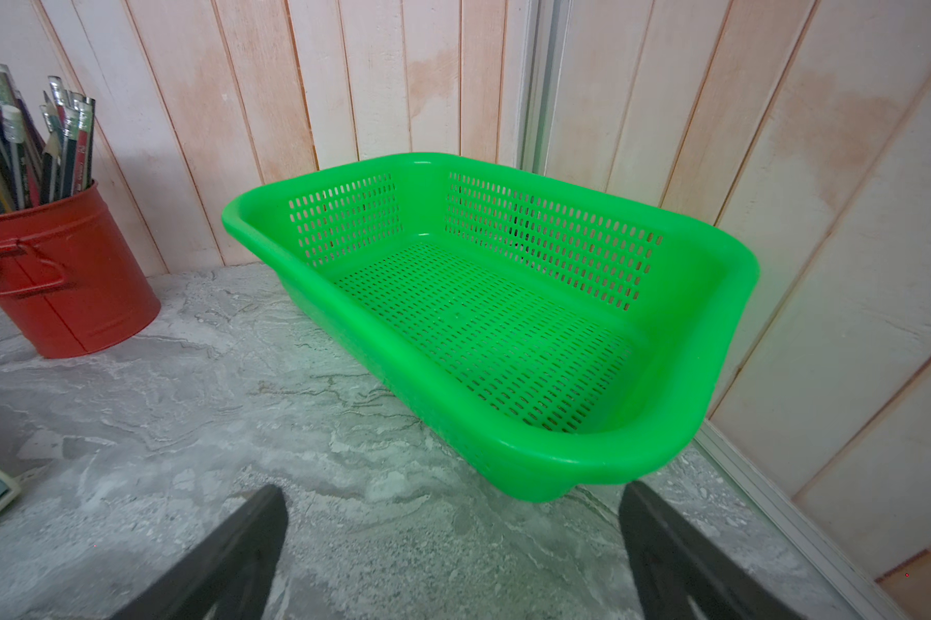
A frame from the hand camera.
**What's the straight-line gap from fingertip to the bright green perforated plastic basket near 515,446? Tell me briefly.**
My estimate: 3.6 cm.

